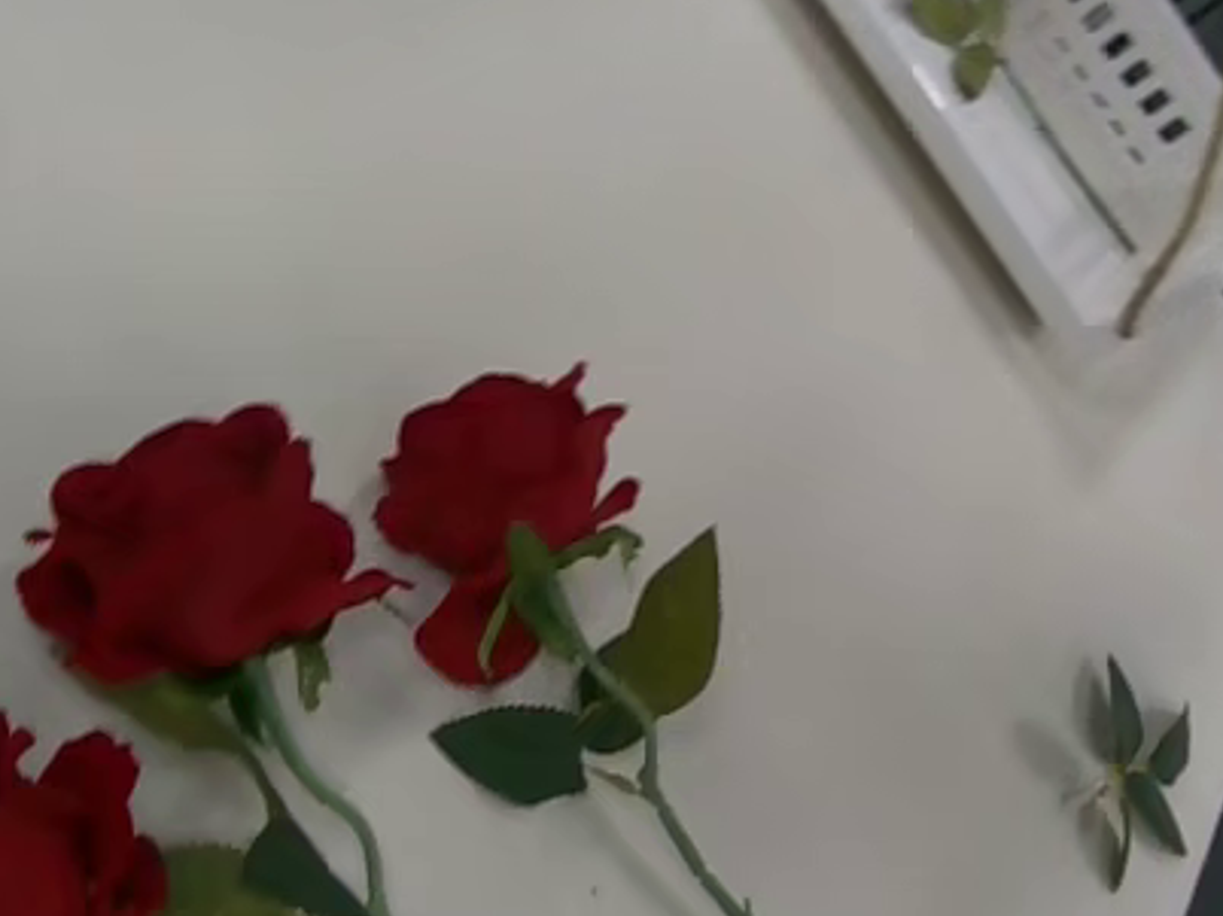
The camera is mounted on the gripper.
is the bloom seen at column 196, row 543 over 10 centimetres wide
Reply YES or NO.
NO
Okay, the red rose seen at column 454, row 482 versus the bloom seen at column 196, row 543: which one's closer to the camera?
The bloom is in front.
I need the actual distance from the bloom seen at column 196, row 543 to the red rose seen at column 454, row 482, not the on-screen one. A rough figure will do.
About 10 centimetres apart.
